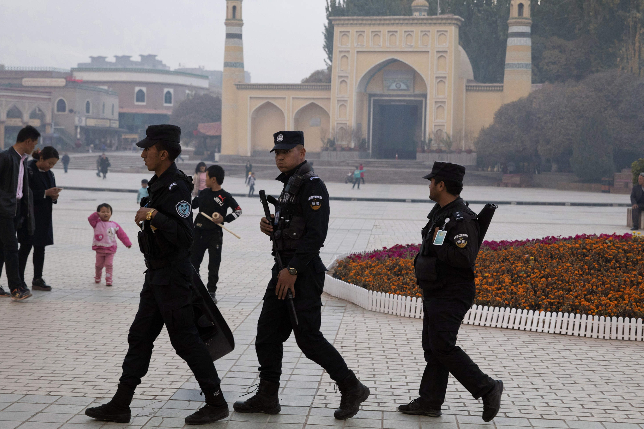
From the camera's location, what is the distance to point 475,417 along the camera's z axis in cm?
449

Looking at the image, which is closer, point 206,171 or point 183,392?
point 183,392

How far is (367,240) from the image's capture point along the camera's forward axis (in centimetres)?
1401

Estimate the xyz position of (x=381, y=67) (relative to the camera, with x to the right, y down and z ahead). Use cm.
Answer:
(375, -930, 4631)

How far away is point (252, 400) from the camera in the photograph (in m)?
4.45

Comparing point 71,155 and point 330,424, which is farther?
point 71,155

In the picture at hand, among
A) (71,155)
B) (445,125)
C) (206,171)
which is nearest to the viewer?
(206,171)

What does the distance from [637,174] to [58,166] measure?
125ft

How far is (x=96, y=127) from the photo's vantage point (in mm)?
69667

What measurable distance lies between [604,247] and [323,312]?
3.17m

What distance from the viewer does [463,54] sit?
4781 cm

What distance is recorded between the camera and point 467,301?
171 inches

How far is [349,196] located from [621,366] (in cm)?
2120

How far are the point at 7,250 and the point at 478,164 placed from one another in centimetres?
3752

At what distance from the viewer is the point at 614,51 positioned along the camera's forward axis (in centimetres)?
4357

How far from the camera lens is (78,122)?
2610 inches

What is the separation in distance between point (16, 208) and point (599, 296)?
5829mm

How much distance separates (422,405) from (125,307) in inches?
155

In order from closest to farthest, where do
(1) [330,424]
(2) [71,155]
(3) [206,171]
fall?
1. (1) [330,424]
2. (3) [206,171]
3. (2) [71,155]

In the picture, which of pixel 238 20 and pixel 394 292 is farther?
pixel 238 20

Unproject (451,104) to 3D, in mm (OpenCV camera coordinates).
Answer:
(7784, -6605, 44074)

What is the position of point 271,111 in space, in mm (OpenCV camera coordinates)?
(-3373, -6826, 48434)

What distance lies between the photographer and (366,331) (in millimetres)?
6730
